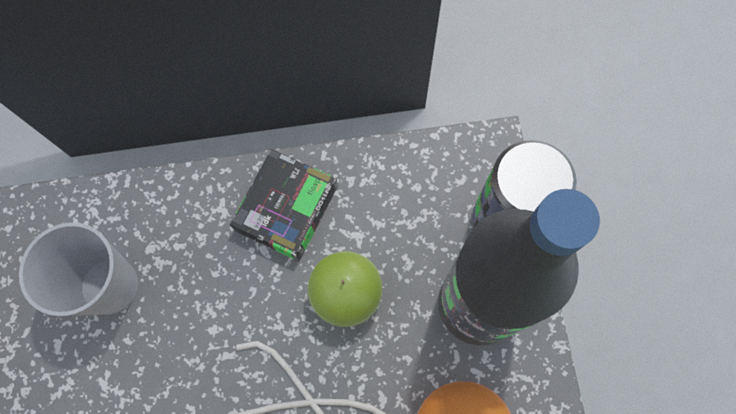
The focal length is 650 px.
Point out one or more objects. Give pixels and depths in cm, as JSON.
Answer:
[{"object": "box", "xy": [284, 204], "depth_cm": 60.7}, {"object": "bottle", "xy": [517, 268], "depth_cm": 37.5}, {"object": "cup", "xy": [75, 273], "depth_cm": 60.0}]

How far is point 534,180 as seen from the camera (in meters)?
0.508

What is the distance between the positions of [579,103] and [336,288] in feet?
3.512

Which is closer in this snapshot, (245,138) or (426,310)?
(426,310)

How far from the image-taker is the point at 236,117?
136.3 cm

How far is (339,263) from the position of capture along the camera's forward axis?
558 millimetres

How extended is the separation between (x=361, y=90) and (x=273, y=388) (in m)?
0.843

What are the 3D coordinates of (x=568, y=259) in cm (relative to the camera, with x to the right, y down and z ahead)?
(11.9, 3.1, 38.6)

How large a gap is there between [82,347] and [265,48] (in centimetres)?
66.5

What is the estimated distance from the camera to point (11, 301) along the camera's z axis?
2.009 feet

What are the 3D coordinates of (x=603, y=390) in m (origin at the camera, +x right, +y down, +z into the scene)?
(0.461, 0.360, 1.276)

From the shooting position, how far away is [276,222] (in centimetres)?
60.3

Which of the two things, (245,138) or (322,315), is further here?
(245,138)

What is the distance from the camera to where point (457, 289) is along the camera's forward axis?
1.504ft

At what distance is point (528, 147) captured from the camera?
0.515 metres

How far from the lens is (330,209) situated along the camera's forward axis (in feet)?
2.072

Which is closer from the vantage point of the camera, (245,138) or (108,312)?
(108,312)

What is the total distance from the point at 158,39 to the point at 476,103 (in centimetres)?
70.5
